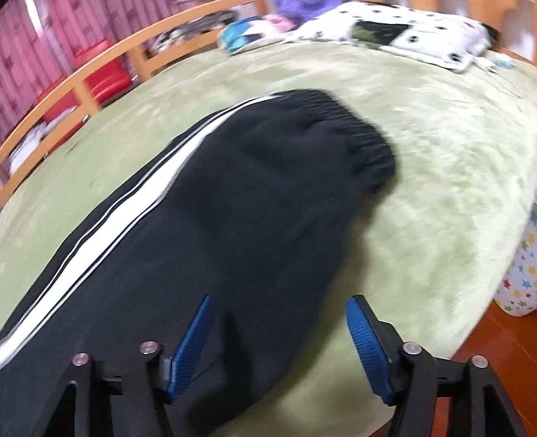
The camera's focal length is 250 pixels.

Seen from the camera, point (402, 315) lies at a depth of 5 inches.
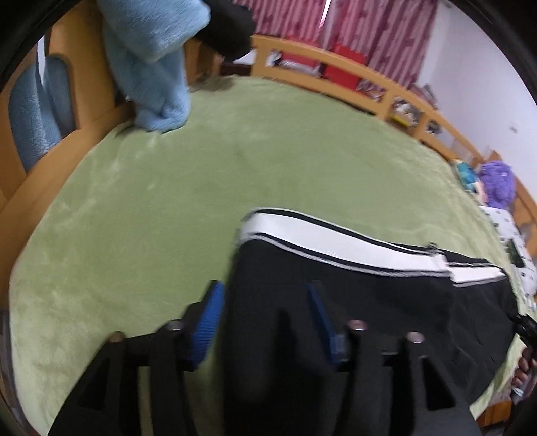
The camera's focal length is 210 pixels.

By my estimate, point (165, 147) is 12 inches from the camera.
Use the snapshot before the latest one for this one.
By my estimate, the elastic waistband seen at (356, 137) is 7 inches from the camera.
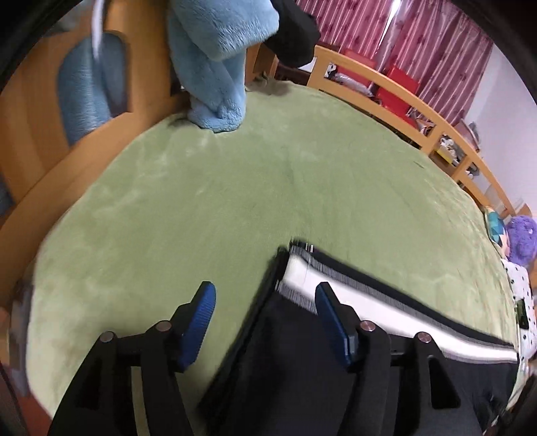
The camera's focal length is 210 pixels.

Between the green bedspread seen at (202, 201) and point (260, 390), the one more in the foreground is point (260, 390).
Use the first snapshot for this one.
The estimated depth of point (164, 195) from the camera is 9 inches.
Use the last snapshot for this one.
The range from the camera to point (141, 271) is 7 inches.
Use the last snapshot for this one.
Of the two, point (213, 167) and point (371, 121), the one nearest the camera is point (213, 167).
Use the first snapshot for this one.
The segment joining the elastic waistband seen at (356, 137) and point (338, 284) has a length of 4 inches.
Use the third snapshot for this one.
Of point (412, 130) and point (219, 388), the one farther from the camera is point (412, 130).
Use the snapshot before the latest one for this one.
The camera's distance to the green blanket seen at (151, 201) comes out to 9 inches.
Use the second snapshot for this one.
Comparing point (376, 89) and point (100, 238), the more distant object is point (376, 89).
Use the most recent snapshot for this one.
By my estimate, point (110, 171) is 9 inches from the camera.
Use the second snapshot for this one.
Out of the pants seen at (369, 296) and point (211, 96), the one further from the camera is point (211, 96).
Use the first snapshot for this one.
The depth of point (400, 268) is 6 inches.
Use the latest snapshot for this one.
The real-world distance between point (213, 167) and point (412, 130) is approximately 38 inches.
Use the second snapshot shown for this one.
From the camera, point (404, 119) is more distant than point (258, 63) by 23 inches.
